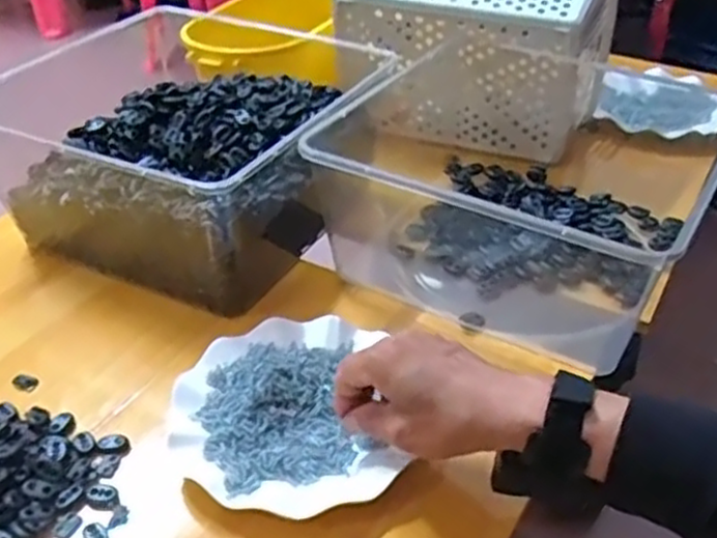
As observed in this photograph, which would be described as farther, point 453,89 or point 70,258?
point 453,89

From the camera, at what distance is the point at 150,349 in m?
0.634

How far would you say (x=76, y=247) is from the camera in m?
0.699

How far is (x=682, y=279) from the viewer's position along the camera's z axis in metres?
1.566

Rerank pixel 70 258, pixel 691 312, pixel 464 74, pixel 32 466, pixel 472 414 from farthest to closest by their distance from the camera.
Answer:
1. pixel 691 312
2. pixel 464 74
3. pixel 70 258
4. pixel 32 466
5. pixel 472 414

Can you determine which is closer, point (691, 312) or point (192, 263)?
point (192, 263)

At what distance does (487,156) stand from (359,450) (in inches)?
18.68

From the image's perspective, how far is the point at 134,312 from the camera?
671 mm

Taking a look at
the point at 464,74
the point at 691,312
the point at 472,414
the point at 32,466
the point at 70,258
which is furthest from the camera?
the point at 691,312

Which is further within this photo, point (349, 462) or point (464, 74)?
point (464, 74)

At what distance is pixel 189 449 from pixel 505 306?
1.021 ft

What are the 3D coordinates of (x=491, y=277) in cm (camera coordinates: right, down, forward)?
(12.4, 0.8, 69.0)

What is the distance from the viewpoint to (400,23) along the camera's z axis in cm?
80.8

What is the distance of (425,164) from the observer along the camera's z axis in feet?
2.899

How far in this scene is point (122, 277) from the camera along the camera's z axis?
2.289 ft

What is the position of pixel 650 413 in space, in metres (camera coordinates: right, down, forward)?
(0.165, 0.082, 0.412)

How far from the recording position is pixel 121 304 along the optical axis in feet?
2.232

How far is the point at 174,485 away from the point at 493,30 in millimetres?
540

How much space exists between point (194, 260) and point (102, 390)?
0.417 ft

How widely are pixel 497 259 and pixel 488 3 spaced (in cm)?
27.3

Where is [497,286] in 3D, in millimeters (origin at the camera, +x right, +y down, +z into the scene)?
(129, 17, 685)

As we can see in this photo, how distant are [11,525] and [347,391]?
0.229m

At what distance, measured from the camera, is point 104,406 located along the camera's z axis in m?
0.569
